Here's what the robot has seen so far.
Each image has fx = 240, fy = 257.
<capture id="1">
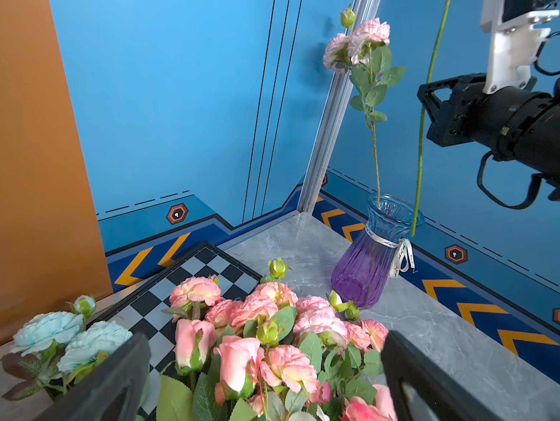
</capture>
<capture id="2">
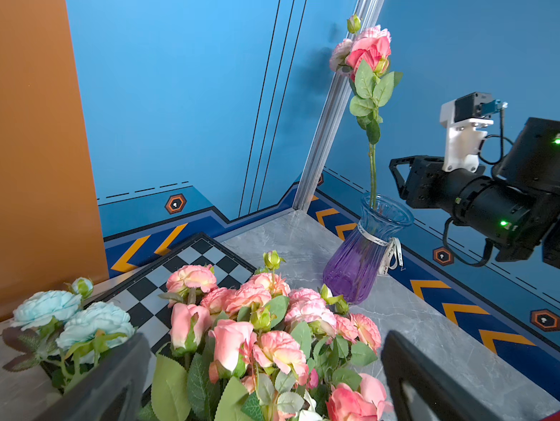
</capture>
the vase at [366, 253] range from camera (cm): 49
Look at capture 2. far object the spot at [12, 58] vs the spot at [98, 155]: spot at [98, 155]
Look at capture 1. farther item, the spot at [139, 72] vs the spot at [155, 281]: spot at [155, 281]
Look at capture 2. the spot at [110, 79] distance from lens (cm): 31
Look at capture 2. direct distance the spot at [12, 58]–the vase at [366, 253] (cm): 57
